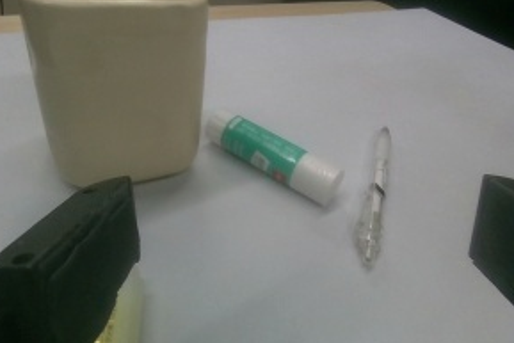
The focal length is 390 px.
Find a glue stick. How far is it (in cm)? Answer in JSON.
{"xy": [276, 155], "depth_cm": 24.4}
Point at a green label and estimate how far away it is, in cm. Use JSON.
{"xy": [249, 141], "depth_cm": 25.2}
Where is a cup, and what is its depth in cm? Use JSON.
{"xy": [112, 7], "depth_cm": 15.9}
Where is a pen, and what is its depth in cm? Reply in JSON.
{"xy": [370, 219], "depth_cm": 23.5}
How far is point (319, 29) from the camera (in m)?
0.499
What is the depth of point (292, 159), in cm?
24.1
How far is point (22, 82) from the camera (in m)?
0.295
